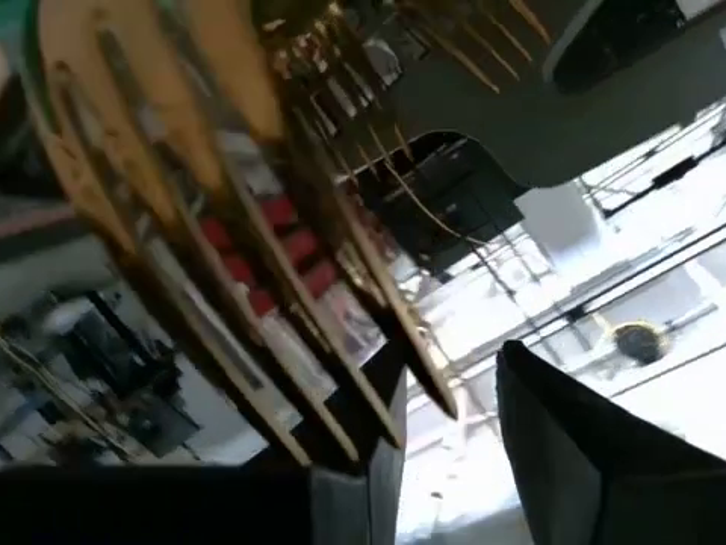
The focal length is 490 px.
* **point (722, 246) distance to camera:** 108in
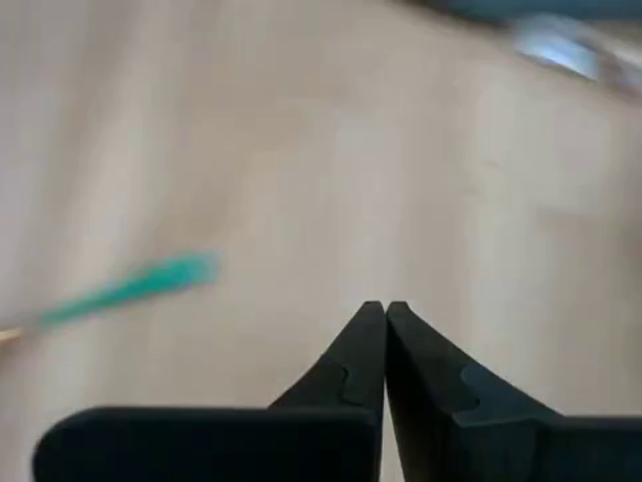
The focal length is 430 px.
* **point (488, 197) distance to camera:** 11in
